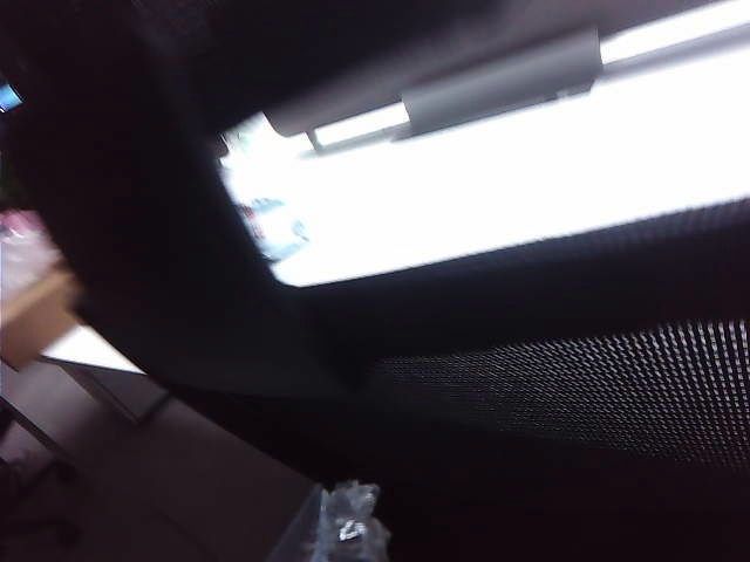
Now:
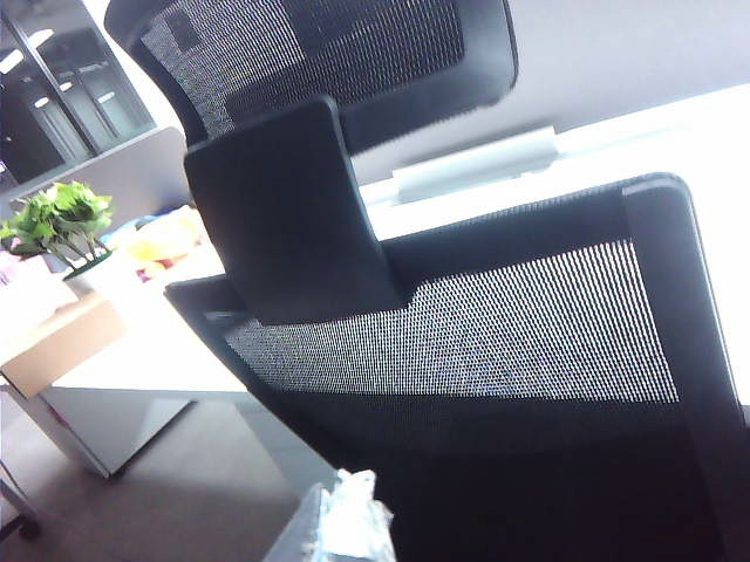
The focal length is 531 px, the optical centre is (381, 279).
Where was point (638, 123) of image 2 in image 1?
[704, 22]
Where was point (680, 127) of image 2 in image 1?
out of view
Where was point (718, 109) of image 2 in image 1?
out of view
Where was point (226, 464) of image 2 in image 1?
hidden
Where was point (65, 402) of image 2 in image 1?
hidden
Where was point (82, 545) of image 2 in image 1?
[113, 490]
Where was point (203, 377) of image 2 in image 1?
hidden
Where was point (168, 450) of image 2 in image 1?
hidden
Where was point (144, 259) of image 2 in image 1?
hidden
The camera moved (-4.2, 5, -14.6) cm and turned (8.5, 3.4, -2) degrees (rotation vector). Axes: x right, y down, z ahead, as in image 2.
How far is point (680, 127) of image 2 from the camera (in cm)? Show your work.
Same point in image 1: out of view, so can't triangulate
Estimated depth ≈ 93.0 cm
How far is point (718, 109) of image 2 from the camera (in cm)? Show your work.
Same point in image 1: out of view, so can't triangulate
Estimated depth ≈ 92.5 cm
